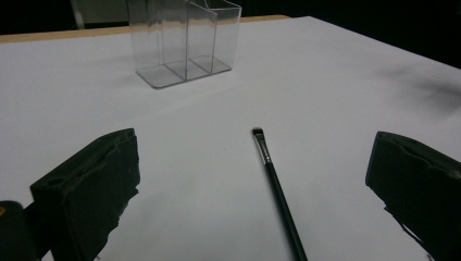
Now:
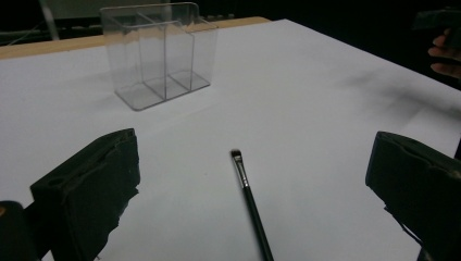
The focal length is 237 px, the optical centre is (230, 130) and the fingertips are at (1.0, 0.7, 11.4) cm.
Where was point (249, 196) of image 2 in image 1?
[272, 174]
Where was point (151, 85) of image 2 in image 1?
[172, 67]
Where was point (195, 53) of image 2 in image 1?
[216, 41]
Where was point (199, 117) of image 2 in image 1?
[219, 98]
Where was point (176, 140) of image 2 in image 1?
[195, 118]
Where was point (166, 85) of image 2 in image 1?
[187, 67]
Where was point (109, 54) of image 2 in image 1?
[132, 39]
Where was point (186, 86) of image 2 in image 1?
[207, 69]
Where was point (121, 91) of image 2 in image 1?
[142, 71]
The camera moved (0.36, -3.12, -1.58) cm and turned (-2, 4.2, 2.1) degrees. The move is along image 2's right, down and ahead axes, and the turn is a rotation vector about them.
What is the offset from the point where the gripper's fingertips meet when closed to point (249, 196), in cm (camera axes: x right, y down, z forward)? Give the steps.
Match in image 1: (272, 174)
Lens distortion: small
Corrected for the turn = (272, 174) rotated by (2, -4.2, -2.1) degrees = (255, 164)
Shift in y = 164 − 196 = -32 px
Pixels from centre = 164 − 130 = 34 px
Depth = (focal length × move down − pixels from centre × move ahead) ÷ shift = (237 × (-3.12) − 34 × (-1.58)) ÷ (-32) = (-739.44 − (-53.72)) ÷ (-32) = -685.72 ÷ (-32) = 21.4 cm
Right of the camera = (x − centre x) × depth ÷ focal length = (249 − 230) × 21.4 ÷ 237 = 1.7 cm
Down from the camera = (y − centre y) × depth ÷ focal length = (196 − 130) × 21.4 ÷ 237 = 6.0 cm
From the fingertips = (right, down, depth) − fingertips = (1.7, 6.0, 21.4) − (1.0, 0.7, 11.4) = (0.7, 5.3, 10.0) cm
Between the fingers? no
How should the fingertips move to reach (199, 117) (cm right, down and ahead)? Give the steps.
Match in image 1: (219, 98)
Lens distortion: small
Corrected for the turn = (219, 98) rotated by (2, -4.2, -2.1) degrees = (200, 90)
Shift in y = 90 − 117 = -27 px
Pixels from centre = 90 − 130 = -40 px
Depth = (focal length × move down − pixels from centre × move ahead) ÷ shift = (237 × (-3.12) − (-40) × (-1.58)) ÷ (-27) = (-739.44 − 63.2) ÷ (-27) = -802.64 ÷ (-27) = 29.7 cm
Right of the camera = (x − centre x) × depth ÷ focal length = (199 − 230) × 29.7 ÷ 237 = -3.9 cm
Down from the camera = (y − centre y) × depth ÷ focal length = (117 − 130) × 29.7 ÷ 237 = -1.6 cm
From the fingertips = (right, down, depth) − fingertips = (-3.9, -1.6, 29.7) − (1.0, 0.7, 11.4) = (-4.9, -2.3, 18.3) cm
Between the fingers? no
